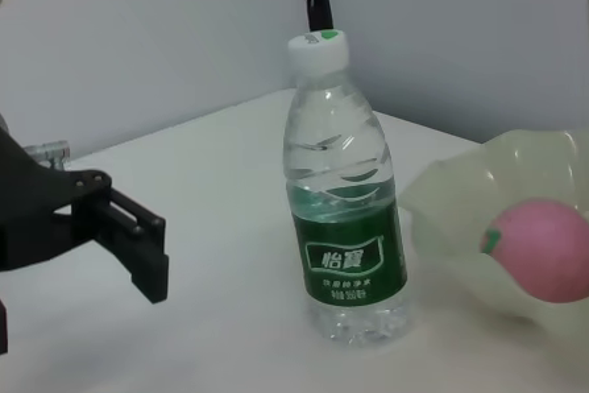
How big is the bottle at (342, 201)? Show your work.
Physical span: about 17.9 cm
Edge pixels: (317, 31), (364, 344)
Span in the image = sqrt((364 - 317)^2 + (344 - 31)^2) = 317 px
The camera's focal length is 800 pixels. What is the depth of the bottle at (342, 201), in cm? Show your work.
Depth = focal length * physical span / span in the image = 800 * 17.9 / 317 = 45.2 cm
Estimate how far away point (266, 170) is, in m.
0.73
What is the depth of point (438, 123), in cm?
79.1
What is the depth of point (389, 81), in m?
0.85
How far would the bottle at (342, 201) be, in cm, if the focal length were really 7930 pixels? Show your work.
Depth = focal length * physical span / span in the image = 7930 * 17.9 / 317 = 447.8 cm
